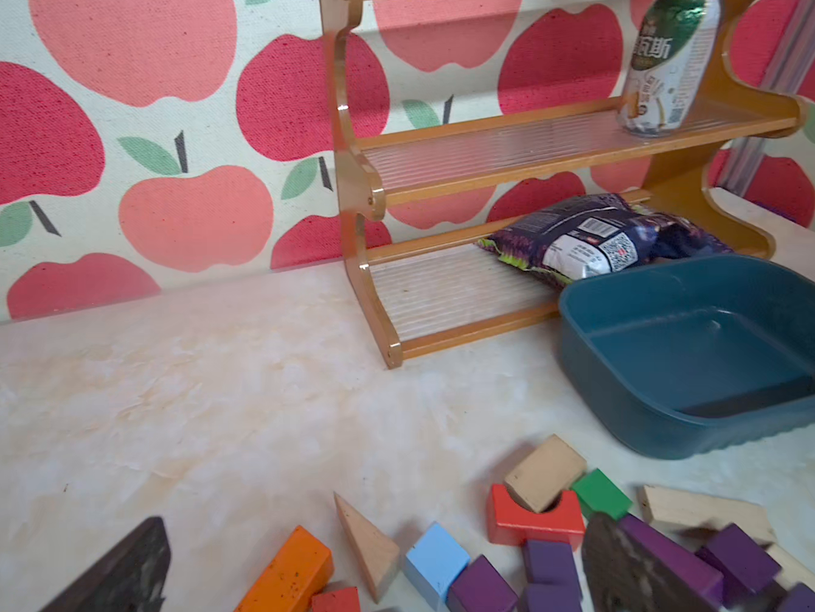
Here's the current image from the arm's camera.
Input: If someone slid the red arch-cut block at pixel 503,518 farther out on the gripper's same side, would it move left or right as seen by the camera?
[A] left [B] right
Output: [B] right
Input: If I poke the right side of the orange block at pixel 283,592, as seen in the image, does it move closer to the red arch-cut block at pixel 503,518?
[A] yes [B] no
Output: [B] no
Input: If the centre marker had to be moved to sit on the orange block at pixel 283,592, should the marker go left or right?
[A] left [B] right
Output: [A] left
